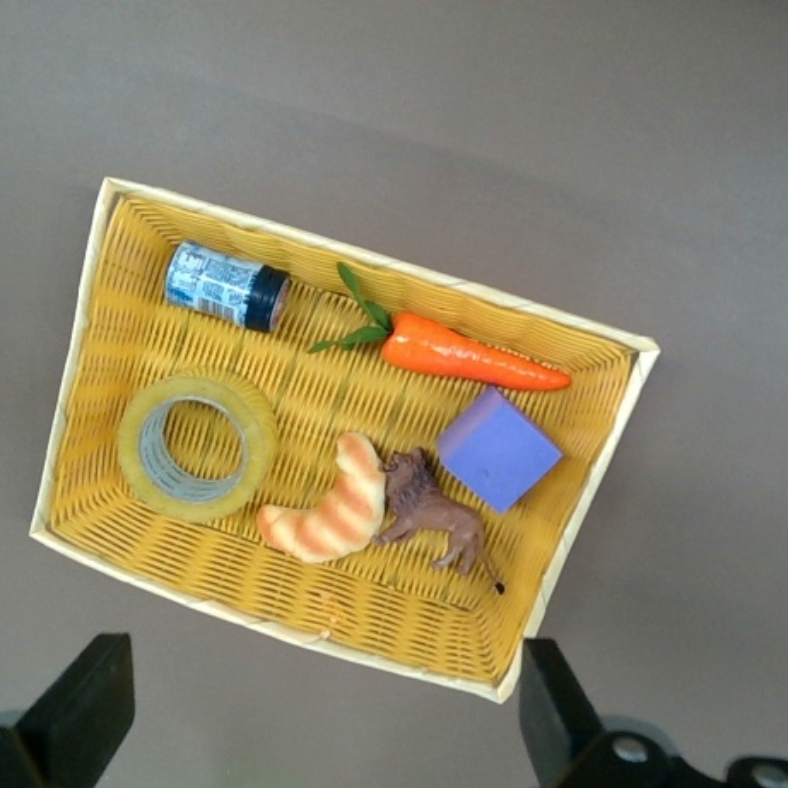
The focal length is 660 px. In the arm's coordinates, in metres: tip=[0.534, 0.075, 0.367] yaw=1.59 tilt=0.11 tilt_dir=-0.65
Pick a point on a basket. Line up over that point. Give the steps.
Basket: pixel (74, 429)
Going straight down, the gripper lands at: (388, 396)
Gap right in the image ≈ -0.235 m
Gap up in the image ≈ -0.016 m
Image right, in the arm's axes = (cos(yaw), sin(yaw)) = (cos(1.59), sin(1.59)) = (-0.019, 1.000)
Image up, in the arm's axes = (-sin(yaw), cos(yaw)) = (-1.000, -0.019)
Move = gap right × image right + gap up × image up = -0.235 × (-0.019, 1.000) + (-0.016) × (-1.000, -0.019) = (0.020, -0.235) m
Target = tip + move = (0.534, 0.075) + (0.020, -0.235) = (0.554, -0.160) m
Distance to move = √(0.020² + (-0.235)²) = 0.236 m
Lined up before moving (within 0.02 m)? 0.236 ≥ 0.02, so no
